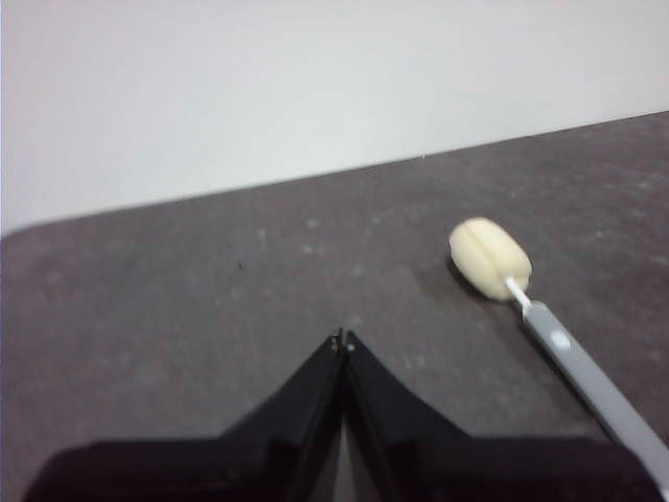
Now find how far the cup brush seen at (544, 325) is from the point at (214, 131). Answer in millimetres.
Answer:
Around 552 mm, point to point.
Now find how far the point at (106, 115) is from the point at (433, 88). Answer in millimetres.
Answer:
Around 491 mm, point to point.
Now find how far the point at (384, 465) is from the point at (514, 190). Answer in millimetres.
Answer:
Around 604 mm, point to point.
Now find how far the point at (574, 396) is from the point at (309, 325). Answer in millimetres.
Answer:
Around 205 mm, point to point.
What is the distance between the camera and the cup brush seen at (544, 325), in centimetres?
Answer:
Roughly 34.2 cm.
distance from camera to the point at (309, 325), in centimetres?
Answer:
Close to 40.6 cm.
